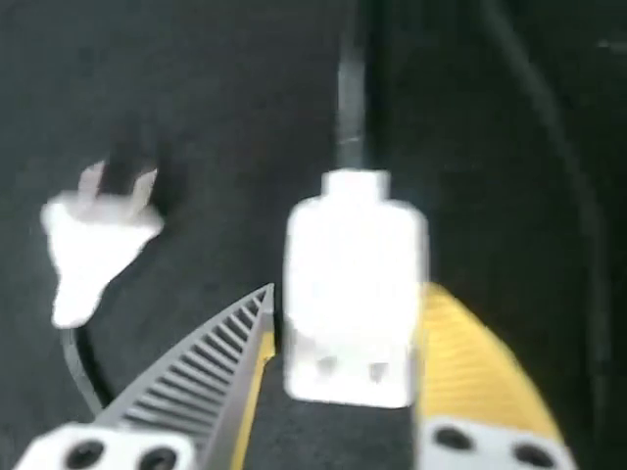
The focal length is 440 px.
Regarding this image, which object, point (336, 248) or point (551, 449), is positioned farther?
point (336, 248)

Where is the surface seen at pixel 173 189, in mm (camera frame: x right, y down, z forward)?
(-36, -11, 123)

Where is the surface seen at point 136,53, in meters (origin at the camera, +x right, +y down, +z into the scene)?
(-0.043, -0.046, 0.117)

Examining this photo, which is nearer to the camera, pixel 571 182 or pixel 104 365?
pixel 571 182

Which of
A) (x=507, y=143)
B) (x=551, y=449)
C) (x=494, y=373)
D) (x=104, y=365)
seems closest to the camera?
(x=551, y=449)

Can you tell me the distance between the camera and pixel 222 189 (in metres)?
0.122

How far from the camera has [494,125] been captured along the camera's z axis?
0.113m

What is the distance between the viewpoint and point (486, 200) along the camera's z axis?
0.382 ft

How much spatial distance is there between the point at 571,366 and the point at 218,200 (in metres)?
0.108

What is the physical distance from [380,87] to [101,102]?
0.243 feet

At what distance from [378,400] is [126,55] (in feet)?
0.354

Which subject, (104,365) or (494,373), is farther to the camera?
(104,365)

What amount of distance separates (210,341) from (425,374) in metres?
0.048

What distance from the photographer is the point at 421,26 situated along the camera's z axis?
10.9cm

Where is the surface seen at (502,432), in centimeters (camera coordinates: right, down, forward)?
(3.3, 3.4, 7.4)

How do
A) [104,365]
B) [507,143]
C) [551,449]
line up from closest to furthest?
[551,449] → [507,143] → [104,365]

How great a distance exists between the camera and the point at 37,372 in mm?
140

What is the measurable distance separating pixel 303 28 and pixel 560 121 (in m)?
0.068

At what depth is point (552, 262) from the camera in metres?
0.118

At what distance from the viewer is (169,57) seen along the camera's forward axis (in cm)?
11.6

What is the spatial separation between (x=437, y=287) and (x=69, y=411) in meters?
0.120

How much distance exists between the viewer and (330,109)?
115mm

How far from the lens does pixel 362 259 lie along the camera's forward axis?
0.335 feet
